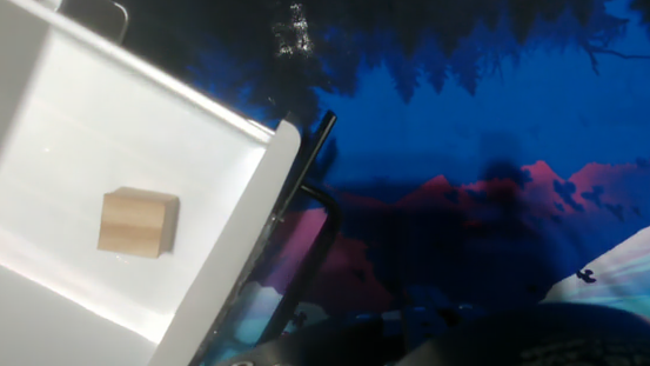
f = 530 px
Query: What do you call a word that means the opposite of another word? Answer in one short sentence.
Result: A word that means the opposite of another is called an antonym.
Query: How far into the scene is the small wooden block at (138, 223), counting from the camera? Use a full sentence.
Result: Looking through the camera, the small wooden block at (138, 223) is about 0.274 meters away.
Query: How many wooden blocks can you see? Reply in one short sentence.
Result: I can see one wooden block.
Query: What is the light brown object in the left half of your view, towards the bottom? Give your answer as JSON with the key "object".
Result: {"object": "wooden block"}
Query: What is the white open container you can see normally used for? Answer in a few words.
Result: Holding or storing things
